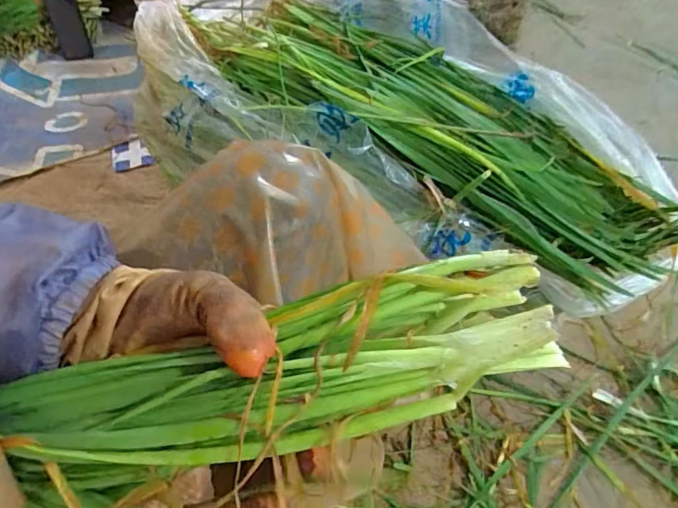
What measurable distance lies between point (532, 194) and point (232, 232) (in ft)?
0.99

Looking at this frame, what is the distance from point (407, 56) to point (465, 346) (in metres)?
0.48

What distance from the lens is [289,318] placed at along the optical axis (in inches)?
8.28

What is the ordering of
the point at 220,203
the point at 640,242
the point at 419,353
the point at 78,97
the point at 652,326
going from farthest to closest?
the point at 78,97 > the point at 652,326 > the point at 640,242 > the point at 220,203 > the point at 419,353

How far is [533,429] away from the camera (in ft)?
2.08

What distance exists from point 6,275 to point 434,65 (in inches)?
19.60

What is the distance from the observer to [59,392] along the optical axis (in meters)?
0.23

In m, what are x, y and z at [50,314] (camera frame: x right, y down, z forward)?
(-0.147, 0.031, 0.247)

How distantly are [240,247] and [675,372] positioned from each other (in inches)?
26.56

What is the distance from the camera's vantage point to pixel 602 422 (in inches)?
24.79

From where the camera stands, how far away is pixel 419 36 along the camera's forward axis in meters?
0.59

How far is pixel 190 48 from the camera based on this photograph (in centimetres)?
49.8

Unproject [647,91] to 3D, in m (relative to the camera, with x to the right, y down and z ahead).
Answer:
(0.691, -0.364, 1.036)

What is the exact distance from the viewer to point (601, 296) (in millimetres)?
412

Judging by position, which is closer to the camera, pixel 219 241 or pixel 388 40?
pixel 219 241

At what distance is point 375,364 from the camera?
0.605 ft

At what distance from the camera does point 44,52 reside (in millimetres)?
1135

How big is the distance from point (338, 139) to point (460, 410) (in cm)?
41.1

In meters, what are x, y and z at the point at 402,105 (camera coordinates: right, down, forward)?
(0.066, -0.154, 0.485)

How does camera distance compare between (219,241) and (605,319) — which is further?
(605,319)

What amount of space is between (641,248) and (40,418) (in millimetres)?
460

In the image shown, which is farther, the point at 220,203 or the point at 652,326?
the point at 652,326

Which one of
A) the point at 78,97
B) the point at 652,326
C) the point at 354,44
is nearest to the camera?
the point at 354,44
